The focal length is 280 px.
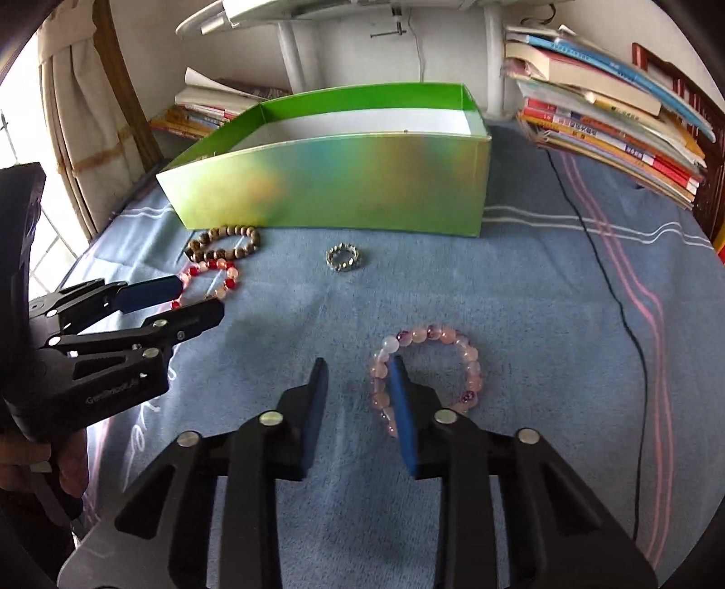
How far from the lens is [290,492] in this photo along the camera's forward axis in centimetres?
9.9

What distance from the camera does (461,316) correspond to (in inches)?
5.65

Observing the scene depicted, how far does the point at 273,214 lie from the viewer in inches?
8.14

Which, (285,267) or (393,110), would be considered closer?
(285,267)

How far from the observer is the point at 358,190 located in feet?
0.562

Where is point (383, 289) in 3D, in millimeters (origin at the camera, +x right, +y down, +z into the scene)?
(15, -3, 163)

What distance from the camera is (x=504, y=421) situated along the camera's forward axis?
10.5 cm

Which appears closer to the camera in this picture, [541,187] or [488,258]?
[488,258]

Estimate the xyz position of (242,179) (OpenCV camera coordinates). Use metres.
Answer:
(-0.086, -0.086, 0.182)

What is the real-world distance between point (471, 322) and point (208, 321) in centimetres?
14.8

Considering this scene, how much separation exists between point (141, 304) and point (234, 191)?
0.112m

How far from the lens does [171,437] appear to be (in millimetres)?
119

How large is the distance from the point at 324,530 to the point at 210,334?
0.439 ft

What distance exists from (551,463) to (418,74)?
573 millimetres

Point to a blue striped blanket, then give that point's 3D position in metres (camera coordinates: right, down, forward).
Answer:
(521,317), at (0.091, 0.013, 0.136)

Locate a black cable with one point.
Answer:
(623, 316)

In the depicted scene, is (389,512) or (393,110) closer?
(389,512)

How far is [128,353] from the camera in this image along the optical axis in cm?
8.3

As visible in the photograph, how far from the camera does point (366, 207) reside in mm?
182
